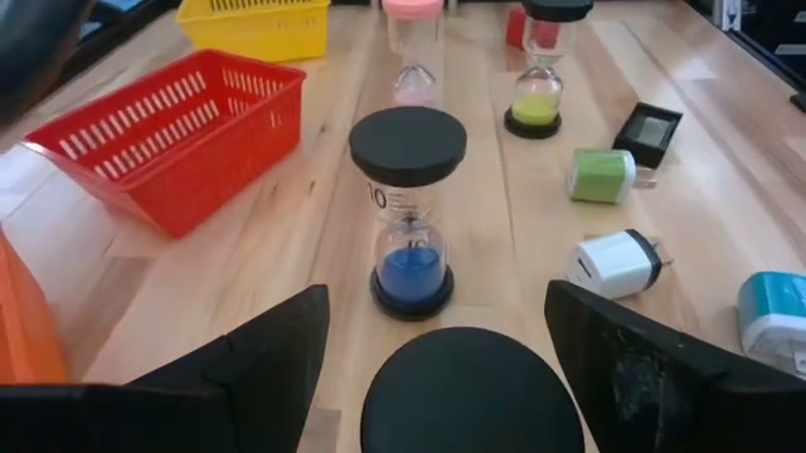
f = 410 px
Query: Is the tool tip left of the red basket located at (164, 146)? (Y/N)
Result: N
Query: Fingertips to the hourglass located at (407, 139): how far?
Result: It measures 2.9 in.
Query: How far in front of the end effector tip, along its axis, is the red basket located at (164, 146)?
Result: 9.0 in in the pointing direction.
